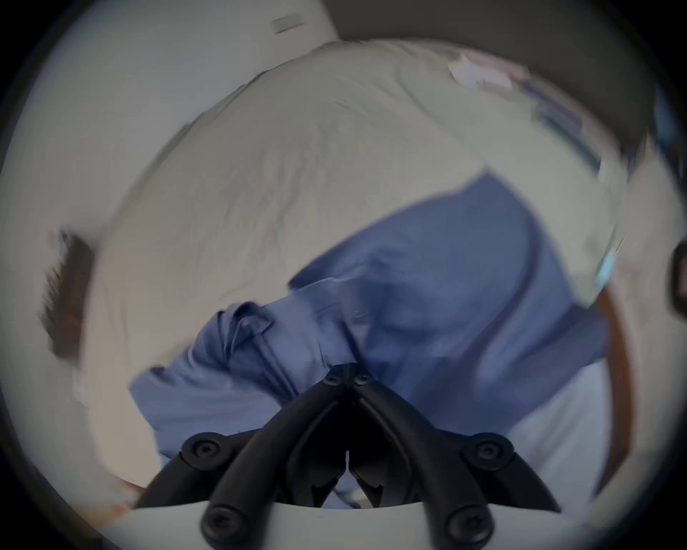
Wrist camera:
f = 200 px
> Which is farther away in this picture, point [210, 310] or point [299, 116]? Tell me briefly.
Farther: point [299, 116]
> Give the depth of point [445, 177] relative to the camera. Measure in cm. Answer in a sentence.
Its depth is about 20.8 centimeters.
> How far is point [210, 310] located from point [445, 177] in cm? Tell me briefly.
Estimated: 30.5 centimeters.
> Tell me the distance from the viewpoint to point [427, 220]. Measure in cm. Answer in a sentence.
It's 18.7 centimeters away.
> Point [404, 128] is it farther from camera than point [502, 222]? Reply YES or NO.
YES
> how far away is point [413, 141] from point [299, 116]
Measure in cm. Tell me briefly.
Best guess: 24.4 centimeters.
